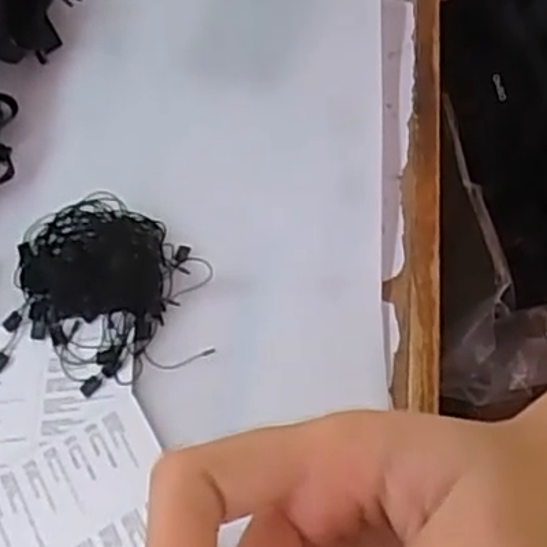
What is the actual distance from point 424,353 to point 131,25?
0.328m

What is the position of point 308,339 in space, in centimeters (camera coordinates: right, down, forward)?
(2.1, 3.7, 47.4)

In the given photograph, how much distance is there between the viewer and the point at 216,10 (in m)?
0.611

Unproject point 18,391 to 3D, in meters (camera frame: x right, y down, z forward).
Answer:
(-0.133, 0.061, 0.469)

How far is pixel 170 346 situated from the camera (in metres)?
0.473

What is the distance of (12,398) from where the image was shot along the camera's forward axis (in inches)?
18.42

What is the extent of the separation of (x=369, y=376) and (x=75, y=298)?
0.568 ft

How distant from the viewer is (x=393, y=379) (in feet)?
1.510

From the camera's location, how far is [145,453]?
44.6 centimetres

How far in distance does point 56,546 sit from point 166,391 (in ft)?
0.288

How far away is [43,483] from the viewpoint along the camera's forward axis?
1.450 feet

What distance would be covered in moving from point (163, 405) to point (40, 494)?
7.0cm

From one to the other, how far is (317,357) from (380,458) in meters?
0.272

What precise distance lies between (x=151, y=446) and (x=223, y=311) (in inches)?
3.26

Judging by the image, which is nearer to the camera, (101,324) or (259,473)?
(259,473)

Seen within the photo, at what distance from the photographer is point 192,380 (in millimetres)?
466

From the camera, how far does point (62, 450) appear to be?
44.9cm

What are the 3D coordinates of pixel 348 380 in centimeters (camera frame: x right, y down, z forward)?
(4.3, 6.0, 46.4)

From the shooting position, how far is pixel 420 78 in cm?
57.6

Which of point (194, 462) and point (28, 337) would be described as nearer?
point (194, 462)
